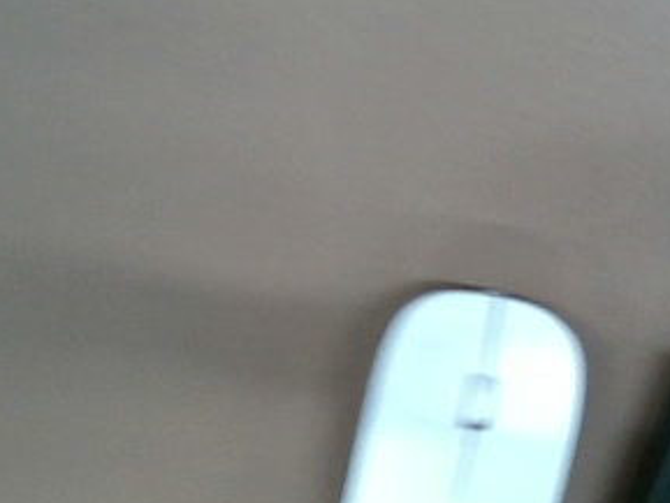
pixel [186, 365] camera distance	26.6 cm
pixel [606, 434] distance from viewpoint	26.0 cm
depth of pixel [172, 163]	25.1 cm
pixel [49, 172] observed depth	25.5 cm
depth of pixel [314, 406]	26.6 cm
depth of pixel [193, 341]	26.4 cm
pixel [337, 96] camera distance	24.2 cm
